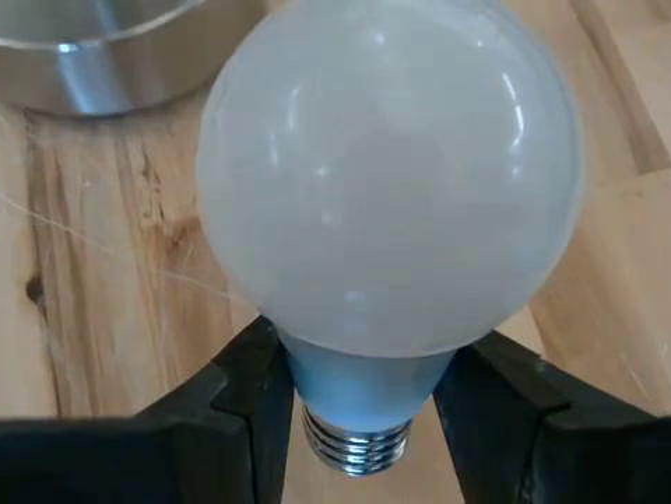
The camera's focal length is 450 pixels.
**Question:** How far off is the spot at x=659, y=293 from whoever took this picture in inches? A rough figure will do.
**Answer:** 6

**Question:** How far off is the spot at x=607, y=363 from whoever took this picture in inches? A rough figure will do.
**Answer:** 6

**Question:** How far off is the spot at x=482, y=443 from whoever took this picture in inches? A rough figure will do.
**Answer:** 3

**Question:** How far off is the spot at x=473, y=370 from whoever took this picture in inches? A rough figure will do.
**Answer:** 3

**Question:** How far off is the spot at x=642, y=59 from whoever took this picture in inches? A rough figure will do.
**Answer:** 7

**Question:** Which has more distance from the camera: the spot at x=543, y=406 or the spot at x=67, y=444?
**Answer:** spot at x=543, y=406

